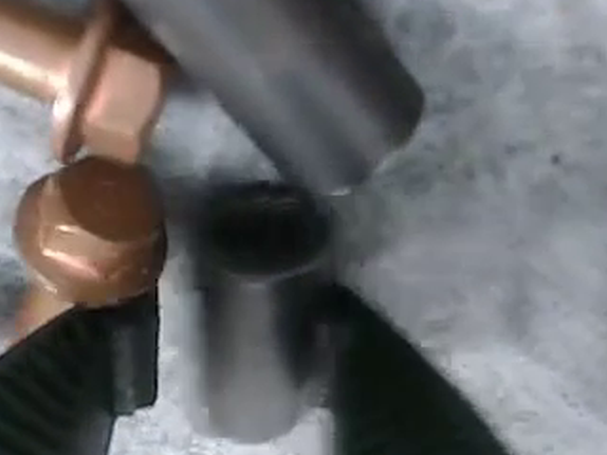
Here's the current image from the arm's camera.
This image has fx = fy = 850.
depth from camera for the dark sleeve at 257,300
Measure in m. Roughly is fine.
0.11
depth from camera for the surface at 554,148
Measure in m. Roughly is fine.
0.11
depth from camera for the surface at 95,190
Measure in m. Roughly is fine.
0.10
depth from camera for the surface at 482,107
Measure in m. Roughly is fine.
0.10
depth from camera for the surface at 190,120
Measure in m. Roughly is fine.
0.11
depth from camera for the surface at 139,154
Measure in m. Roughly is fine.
0.09
